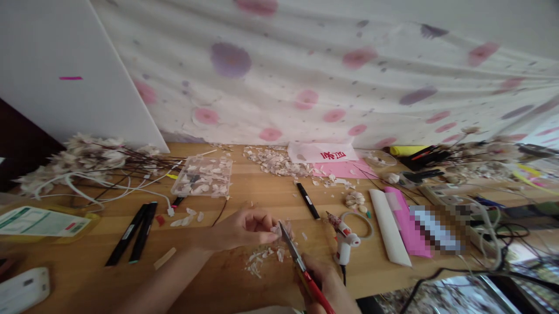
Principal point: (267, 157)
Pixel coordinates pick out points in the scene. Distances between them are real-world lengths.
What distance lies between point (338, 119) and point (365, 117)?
111 mm

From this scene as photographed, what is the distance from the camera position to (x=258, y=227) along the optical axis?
23.8 centimetres

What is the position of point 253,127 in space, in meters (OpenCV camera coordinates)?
(-0.052, -0.153, 0.528)

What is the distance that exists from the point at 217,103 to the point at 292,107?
240mm

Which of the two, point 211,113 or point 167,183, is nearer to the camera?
point 167,183

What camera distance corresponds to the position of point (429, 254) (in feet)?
1.37

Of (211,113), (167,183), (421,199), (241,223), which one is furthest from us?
(421,199)

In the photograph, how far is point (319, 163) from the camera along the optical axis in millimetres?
596

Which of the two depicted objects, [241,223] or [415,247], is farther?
[415,247]

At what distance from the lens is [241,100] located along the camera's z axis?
1.383 feet

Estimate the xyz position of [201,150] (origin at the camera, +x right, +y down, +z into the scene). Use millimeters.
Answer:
(-267, -36, 560)

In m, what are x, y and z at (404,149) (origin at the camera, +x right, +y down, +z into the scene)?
(0.718, -0.056, 0.717)

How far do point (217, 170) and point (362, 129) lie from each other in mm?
652

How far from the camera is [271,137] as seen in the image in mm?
593

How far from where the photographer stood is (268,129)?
0.55 metres

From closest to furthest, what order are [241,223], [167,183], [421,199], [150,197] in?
[241,223] < [150,197] < [167,183] < [421,199]

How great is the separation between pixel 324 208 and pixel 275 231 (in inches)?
11.22

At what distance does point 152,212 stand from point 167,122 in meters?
0.37

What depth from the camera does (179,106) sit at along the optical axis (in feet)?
1.39

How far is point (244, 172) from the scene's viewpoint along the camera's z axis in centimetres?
48.8

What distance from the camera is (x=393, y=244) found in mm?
363

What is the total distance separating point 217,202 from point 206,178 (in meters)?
0.11

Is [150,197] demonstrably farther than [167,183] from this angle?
No
